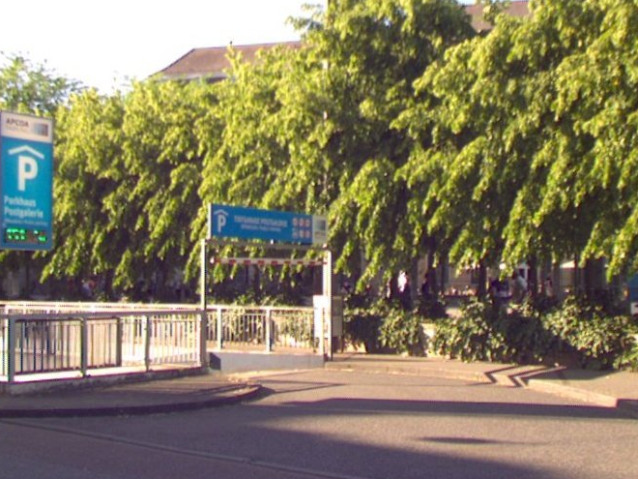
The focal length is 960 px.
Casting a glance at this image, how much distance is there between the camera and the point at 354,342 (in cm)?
2133

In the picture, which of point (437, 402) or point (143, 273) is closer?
point (437, 402)

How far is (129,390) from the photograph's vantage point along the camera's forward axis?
13.8 m

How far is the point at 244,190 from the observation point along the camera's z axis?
23185 millimetres

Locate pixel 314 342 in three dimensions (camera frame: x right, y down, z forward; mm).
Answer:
(-137, 2344, 22655)

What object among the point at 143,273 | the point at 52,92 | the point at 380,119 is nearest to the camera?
the point at 380,119

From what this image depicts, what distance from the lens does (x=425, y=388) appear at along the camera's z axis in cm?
1520

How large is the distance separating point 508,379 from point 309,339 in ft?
25.0

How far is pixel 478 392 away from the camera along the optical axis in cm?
1432

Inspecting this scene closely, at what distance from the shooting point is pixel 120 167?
93.3 feet

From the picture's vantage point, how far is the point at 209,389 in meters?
13.7

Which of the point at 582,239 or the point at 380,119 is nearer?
the point at 582,239

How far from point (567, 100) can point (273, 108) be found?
826cm

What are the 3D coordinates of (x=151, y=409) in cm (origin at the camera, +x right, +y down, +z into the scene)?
(-212, 208, 1194)

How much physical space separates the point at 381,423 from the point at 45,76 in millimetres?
45913

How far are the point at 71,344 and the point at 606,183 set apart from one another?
853 cm

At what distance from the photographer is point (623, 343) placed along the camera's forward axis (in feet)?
53.4

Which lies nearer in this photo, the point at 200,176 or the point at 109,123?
the point at 200,176

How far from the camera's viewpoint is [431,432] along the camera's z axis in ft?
35.3

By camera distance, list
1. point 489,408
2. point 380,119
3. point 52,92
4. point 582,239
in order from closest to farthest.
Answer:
point 489,408 → point 582,239 → point 380,119 → point 52,92

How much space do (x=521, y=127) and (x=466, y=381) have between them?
425cm

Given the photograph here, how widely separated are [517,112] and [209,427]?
873cm

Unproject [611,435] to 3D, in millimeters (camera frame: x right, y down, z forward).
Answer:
(3087, 2040, 10532)
